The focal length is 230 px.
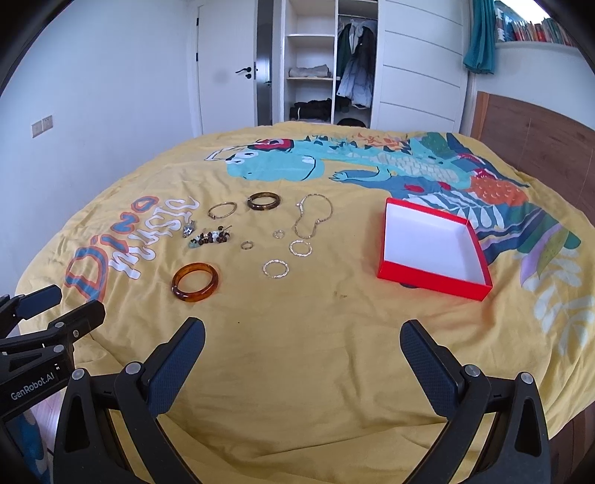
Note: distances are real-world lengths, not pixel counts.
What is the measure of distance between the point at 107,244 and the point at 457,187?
1014 millimetres

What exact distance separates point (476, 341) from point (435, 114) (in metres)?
1.73

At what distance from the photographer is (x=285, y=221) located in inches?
18.00

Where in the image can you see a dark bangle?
(263, 200)

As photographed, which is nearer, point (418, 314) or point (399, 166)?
point (418, 314)

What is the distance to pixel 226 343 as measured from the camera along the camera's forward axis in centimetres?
25.0

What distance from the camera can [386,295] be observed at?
1.042 feet

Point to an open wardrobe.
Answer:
[328, 67]

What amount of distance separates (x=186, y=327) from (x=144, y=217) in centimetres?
51.4

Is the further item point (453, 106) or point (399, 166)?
point (453, 106)

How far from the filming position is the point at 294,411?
0.20 meters

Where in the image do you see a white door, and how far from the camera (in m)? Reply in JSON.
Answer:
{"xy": [227, 73], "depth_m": 1.530}

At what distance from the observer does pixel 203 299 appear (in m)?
0.30

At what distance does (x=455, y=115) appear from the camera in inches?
48.68

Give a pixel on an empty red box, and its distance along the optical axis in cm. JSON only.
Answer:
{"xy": [432, 249], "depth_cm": 39.7}

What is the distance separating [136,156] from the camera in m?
1.41

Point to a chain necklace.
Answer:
(312, 220)

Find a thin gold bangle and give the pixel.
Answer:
(222,210)

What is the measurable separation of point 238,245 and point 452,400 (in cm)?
38.5

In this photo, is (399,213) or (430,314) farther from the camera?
(399,213)

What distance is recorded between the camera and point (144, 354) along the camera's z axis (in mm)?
222

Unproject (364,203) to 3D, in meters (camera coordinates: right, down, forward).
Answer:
(0.144, -0.118, 0.510)

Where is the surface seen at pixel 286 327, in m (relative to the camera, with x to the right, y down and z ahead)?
(-0.020, 0.091, 0.276)
